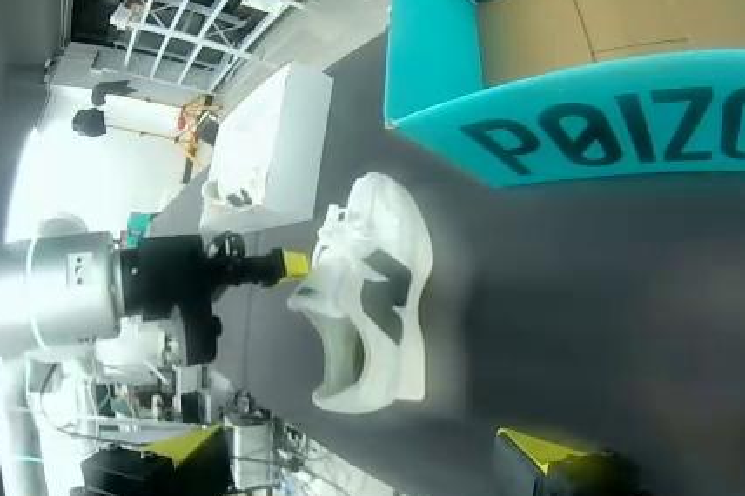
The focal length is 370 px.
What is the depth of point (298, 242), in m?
0.647
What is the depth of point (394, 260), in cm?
40.8
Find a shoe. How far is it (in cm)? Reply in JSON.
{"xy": [361, 293], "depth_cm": 38.2}
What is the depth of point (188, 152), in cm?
439.4
